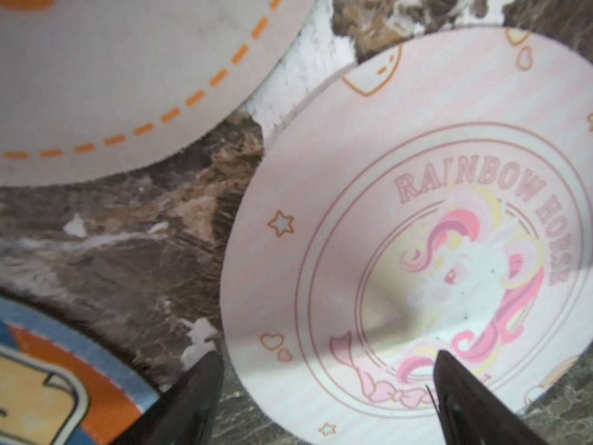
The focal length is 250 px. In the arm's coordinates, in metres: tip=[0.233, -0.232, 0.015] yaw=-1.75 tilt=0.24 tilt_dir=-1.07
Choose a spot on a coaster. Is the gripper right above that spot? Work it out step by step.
Coaster: at (401, 193)
Where the gripper would land: (327, 351)
Gap right in the picture ~ 0.027 m
Gap up in the picture ~ 0.060 m
Picture right, in the arm's axes = (cos(yaw), sin(yaw)) = (cos(-1.75), sin(-1.75)) = (-0.178, -0.984)
Picture up, in the arm's axes = (-sin(yaw), cos(yaw)) = (0.984, -0.178)
Move = gap right * picture right + gap up * picture up = 0.027 * (-0.178, -0.984) + 0.060 * (0.984, -0.178) = (0.054, -0.037) m
New position = tip + move = (0.233, -0.232) + (0.054, -0.037) = (0.287, -0.269) m
Length of the move = sqrt(0.054**2 + (-0.037)**2) = 0.065 m
Lined up (within 0.02 m)? 0.065 >= 0.02, so no
